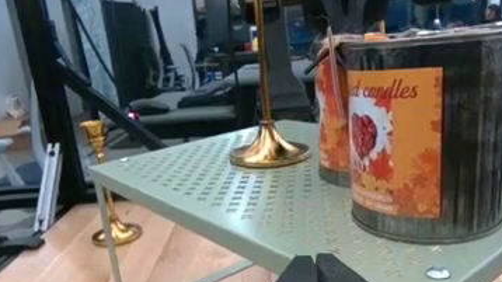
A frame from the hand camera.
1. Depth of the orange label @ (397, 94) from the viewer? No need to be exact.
Approx. 17 cm.
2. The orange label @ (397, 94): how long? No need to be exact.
Approx. 6 cm.
